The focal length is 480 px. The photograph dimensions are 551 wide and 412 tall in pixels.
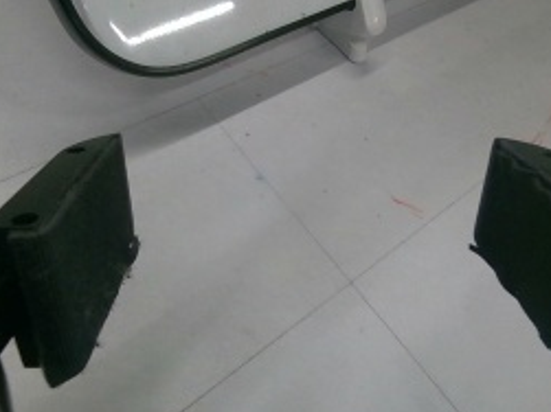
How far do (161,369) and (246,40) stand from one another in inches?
4.44

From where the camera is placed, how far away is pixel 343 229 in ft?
0.562

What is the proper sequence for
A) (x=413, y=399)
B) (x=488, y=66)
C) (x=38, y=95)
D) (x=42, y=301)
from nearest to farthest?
(x=42, y=301) < (x=413, y=399) < (x=38, y=95) < (x=488, y=66)

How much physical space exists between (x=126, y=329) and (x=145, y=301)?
10 millimetres

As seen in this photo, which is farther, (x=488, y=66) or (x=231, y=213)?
(x=488, y=66)

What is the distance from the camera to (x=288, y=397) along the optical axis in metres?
0.138

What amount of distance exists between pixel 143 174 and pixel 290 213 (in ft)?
0.174

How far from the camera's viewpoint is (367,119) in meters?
0.201

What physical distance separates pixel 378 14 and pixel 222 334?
141 mm

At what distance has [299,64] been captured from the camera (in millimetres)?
208

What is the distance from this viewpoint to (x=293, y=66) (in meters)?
0.207

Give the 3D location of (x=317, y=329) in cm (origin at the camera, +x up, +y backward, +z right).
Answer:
(-3.9, -15.0, 1.3)

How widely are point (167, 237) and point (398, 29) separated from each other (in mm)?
159

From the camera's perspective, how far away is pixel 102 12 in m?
0.138

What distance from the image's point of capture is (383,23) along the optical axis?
0.198 meters

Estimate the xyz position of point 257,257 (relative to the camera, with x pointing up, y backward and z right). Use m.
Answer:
(-0.017, -0.159, -0.006)

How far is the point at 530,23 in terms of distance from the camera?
0.264 metres

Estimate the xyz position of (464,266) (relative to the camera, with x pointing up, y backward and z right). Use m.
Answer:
(-0.022, -0.174, 0.069)

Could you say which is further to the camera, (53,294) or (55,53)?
(55,53)

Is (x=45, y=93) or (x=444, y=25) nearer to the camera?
(x=45, y=93)

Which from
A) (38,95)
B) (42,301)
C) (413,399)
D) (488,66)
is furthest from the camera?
(488,66)

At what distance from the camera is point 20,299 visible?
0.247 feet

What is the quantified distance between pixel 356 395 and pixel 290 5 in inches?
5.39
